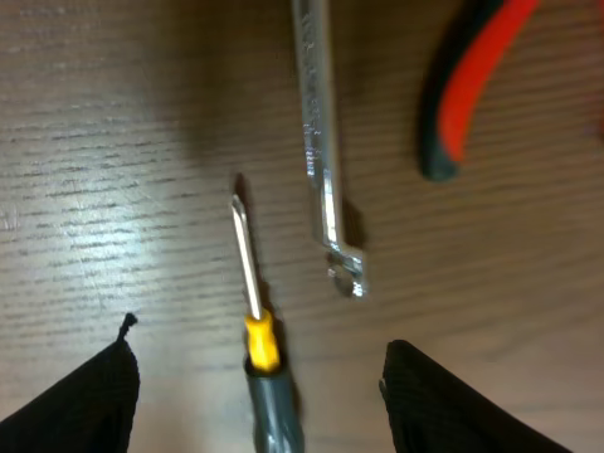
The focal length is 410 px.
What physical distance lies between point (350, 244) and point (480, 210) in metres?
0.051

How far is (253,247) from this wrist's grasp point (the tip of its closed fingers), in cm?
6.3

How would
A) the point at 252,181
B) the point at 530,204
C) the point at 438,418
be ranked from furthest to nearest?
1. the point at 530,204
2. the point at 252,181
3. the point at 438,418

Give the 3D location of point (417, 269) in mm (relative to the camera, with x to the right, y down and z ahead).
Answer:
(46, 18, 172)

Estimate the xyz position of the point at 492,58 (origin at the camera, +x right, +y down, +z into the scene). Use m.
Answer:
(0.054, -0.048, 0.122)

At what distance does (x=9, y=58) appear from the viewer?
0.105 metres

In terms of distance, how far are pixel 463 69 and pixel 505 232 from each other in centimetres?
7.5

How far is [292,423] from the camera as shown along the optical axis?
0.183 m

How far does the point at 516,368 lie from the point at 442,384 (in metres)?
0.167

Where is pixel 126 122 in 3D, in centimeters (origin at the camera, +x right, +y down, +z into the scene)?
(-5.4, -3.2, 12.0)

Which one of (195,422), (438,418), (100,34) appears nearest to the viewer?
(438,418)

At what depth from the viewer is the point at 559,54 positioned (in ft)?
0.458

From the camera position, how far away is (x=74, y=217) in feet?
0.427

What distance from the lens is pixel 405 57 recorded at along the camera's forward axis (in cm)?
12.9

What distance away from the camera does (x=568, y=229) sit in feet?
0.580

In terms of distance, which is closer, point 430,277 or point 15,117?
point 15,117

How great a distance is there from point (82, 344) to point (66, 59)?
109 millimetres

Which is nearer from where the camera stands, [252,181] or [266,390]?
[252,181]

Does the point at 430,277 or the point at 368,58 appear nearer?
the point at 368,58

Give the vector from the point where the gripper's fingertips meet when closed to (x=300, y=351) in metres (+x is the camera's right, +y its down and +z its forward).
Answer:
(0.009, 0.021, 0.087)

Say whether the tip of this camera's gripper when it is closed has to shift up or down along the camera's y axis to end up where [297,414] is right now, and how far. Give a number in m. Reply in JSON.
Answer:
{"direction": "down", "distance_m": 0.059}

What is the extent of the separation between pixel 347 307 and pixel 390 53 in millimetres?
99

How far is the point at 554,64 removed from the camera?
141mm

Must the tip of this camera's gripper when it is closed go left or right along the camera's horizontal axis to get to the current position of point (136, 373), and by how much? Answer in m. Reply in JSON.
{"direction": "left", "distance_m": 0.029}

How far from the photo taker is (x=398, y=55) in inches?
5.05

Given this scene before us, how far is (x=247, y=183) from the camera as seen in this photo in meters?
0.138

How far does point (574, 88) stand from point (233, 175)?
0.388 feet
